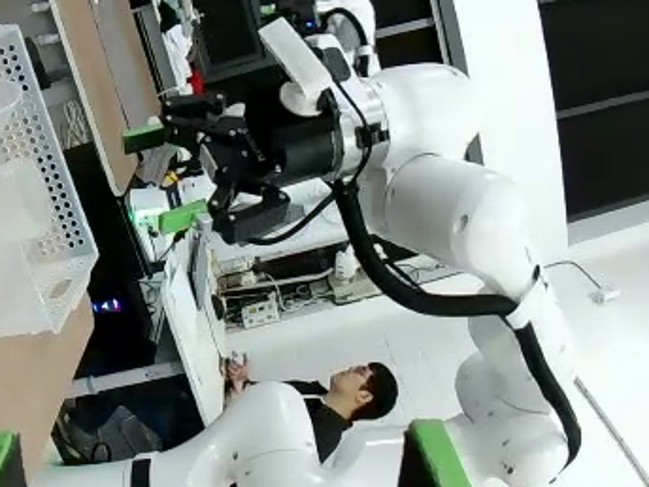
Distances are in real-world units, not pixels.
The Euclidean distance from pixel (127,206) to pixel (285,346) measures 3.04m.
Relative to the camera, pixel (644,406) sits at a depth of 3.34m.
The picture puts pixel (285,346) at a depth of 4.73m.
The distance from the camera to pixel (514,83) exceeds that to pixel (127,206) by 2.66m.
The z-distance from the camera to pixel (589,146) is 4.83m.
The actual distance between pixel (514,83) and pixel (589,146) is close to 0.84m.
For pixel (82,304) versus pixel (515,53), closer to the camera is pixel (82,304).
